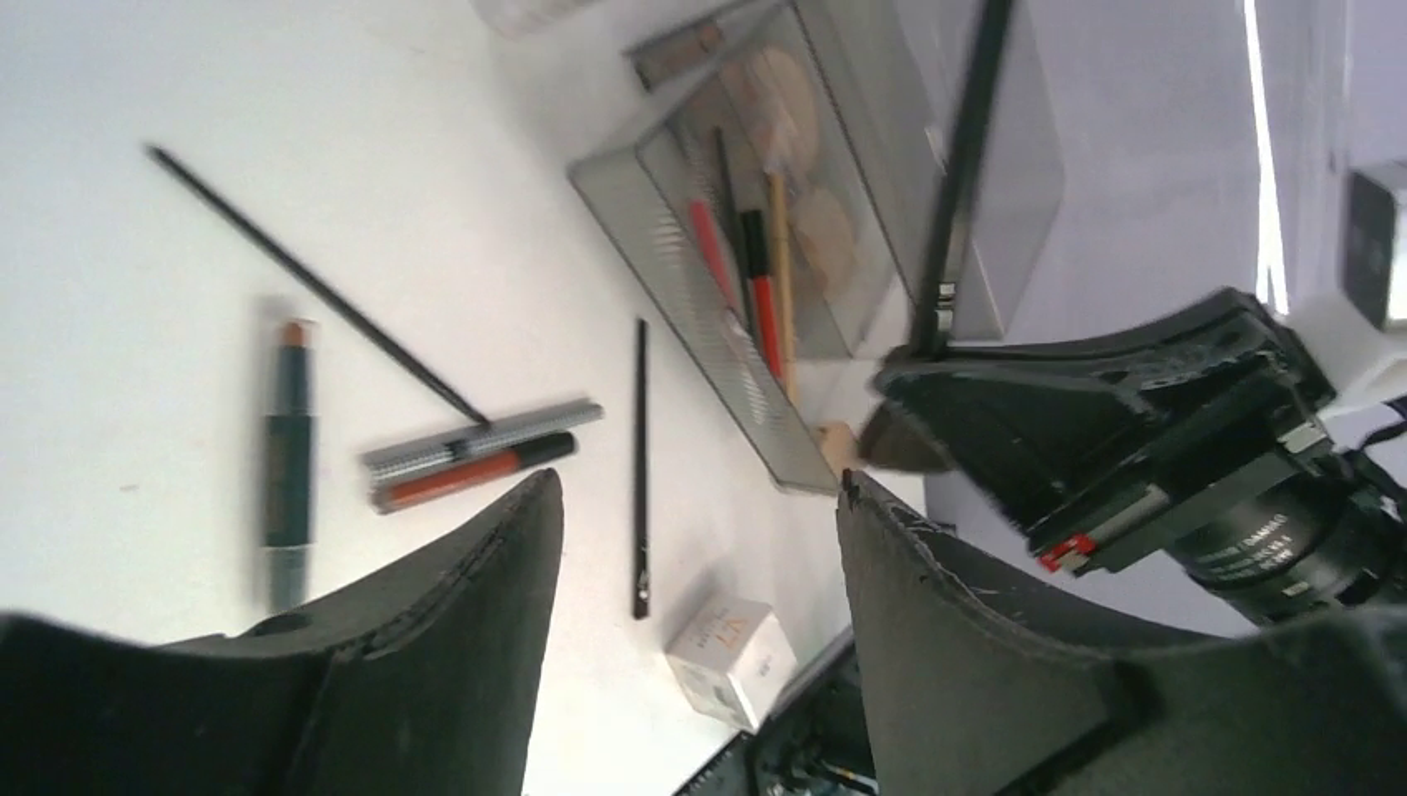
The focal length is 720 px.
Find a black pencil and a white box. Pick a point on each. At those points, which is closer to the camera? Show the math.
Black pencil: at (158, 153), depth ≈ 24.3 cm
White box: at (730, 654), depth ≈ 42.4 cm
Depths: 24.3 < 42.4
Closer to the camera: black pencil
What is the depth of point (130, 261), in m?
0.237
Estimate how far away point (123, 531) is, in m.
0.235
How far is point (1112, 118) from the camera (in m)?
0.591
